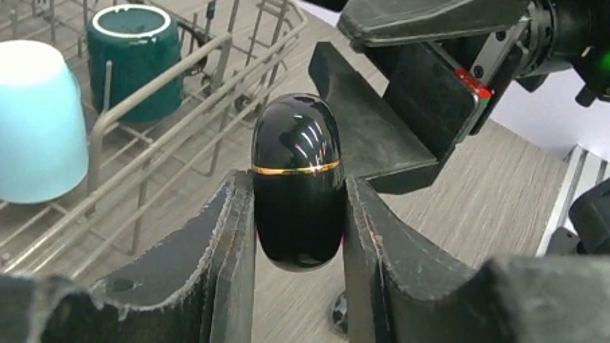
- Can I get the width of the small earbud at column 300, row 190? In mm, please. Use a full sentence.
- The breadth of the small earbud at column 300, row 190 is about 22 mm.
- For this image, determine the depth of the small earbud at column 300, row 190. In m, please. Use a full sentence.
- Looking through the camera, the small earbud at column 300, row 190 is about 0.123 m away.
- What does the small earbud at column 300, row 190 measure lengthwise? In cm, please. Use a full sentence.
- The longest side of the small earbud at column 300, row 190 is approximately 4.3 cm.
